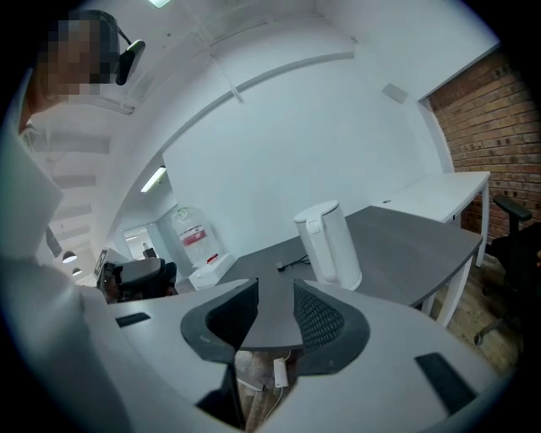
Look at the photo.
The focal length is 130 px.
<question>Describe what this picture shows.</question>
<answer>A wide-angle view past a gripper's dark jaws shows a white kettle on a grey table in an office-like room, with a person at the left edge.</answer>
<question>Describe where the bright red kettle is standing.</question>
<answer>The kettle is white, not red; it's on the grey table.</answer>
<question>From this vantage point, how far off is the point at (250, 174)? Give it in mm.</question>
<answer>943 millimetres.</answer>
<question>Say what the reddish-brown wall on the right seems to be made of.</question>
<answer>Brick</answer>
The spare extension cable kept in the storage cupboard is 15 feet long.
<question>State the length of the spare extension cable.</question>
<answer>The spare extension cable is 15 feet long.</answer>
